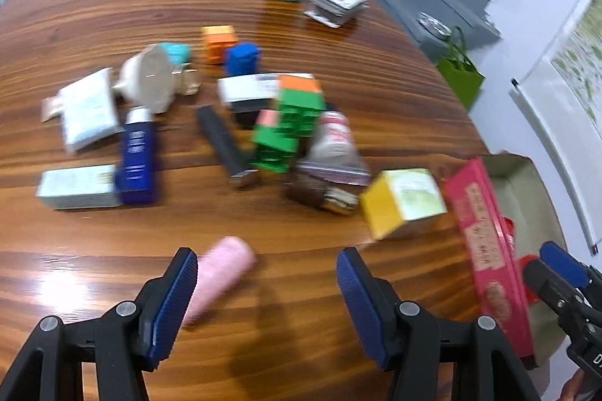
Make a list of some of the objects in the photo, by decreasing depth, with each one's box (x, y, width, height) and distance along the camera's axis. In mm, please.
1. blue toy block: [225, 43, 36, 33], 273 mm
2. green toy block: [252, 125, 46, 48], 223 mm
3. white plastic packet: [42, 68, 80, 86], 212 mm
4. green toy block: [277, 88, 48, 49], 202 mm
5. yellow box: [359, 169, 88, 71], 194 mm
6. blue bottle: [116, 107, 41, 97], 190 mm
7. pink cylinder: [182, 236, 73, 90], 168 mm

